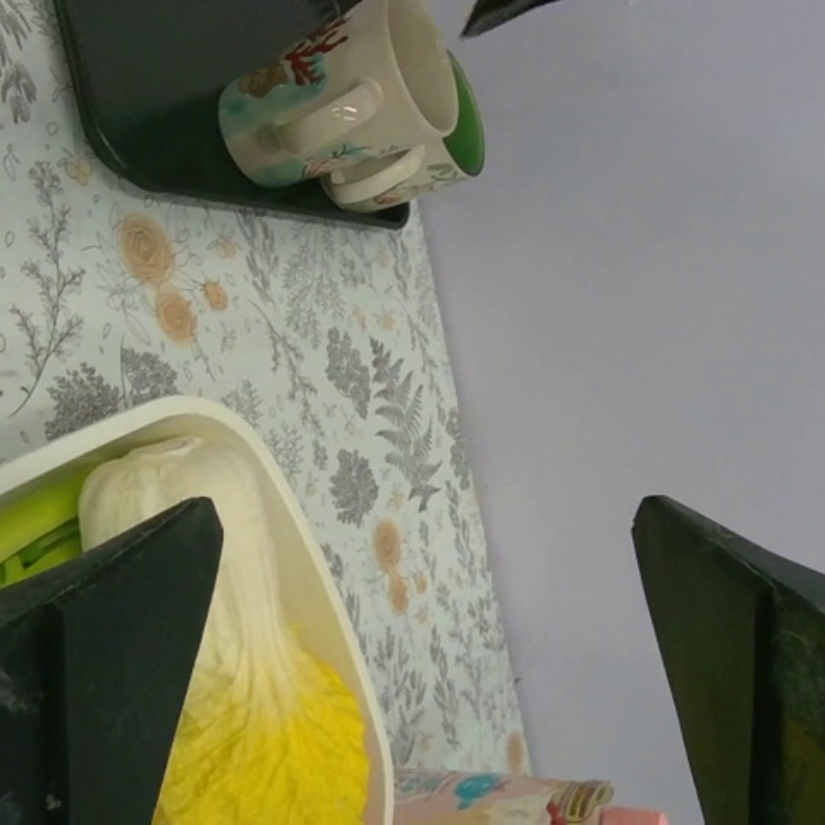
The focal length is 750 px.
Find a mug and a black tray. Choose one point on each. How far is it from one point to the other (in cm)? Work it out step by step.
Mug: at (349, 102), depth ~ 41.3 cm
Black tray: at (157, 50), depth ~ 45.1 cm
Gap across the image ~ 13.1 cm
Depth gap = 45.1 - 41.3 = 3.8 cm
Distance = sqrt(gap across the image**2 + depth gap**2) = sqrt(13.1**2 + 3.8**2) = 13.6 cm
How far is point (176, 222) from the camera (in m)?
0.45
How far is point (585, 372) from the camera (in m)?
0.69
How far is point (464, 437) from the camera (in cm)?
74.9
